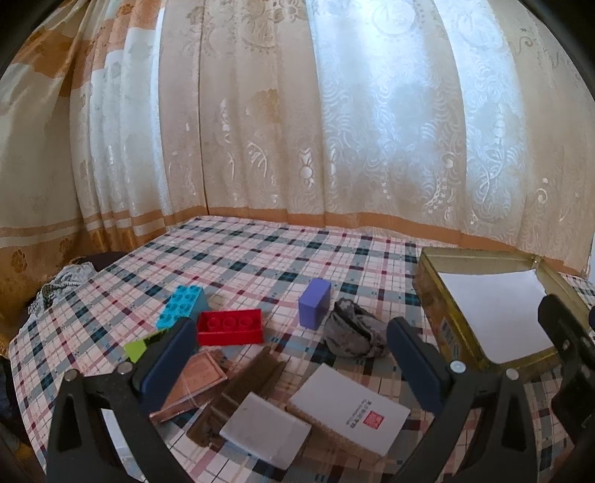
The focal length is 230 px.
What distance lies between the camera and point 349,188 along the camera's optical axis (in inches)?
16.19

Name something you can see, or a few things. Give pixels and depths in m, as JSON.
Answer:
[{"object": "green block", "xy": [135, 349], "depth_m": 0.142}, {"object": "crumpled grey cloth", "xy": [353, 331], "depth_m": 0.177}, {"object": "grey flat box", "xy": [266, 431], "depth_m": 0.106}, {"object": "red brick", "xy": [230, 326], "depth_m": 0.198}, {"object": "light blue studded brick", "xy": [180, 307], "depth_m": 0.194}, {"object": "copper-coloured flat box", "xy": [193, 386], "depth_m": 0.143}]

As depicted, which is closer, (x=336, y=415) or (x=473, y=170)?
(x=336, y=415)

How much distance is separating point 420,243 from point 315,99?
0.328m

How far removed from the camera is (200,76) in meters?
0.378

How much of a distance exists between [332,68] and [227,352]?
1.449ft

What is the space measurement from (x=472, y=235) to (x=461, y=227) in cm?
3.2

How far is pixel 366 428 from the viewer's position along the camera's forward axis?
0.104 metres

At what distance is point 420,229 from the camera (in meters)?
0.389

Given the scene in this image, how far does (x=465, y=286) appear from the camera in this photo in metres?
0.247

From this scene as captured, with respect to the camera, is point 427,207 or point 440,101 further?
point 427,207

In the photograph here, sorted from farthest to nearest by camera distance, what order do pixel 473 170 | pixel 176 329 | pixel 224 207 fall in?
pixel 224 207 > pixel 473 170 > pixel 176 329

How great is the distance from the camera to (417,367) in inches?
2.78

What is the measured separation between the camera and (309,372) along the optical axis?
0.174 m

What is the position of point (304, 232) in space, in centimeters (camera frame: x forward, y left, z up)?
(44.4, -2.7, 4.3)

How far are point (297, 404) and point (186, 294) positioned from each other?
151 millimetres

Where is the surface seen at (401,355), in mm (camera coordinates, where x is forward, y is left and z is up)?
(85, -48, -44)

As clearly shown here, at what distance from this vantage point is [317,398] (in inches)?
5.06
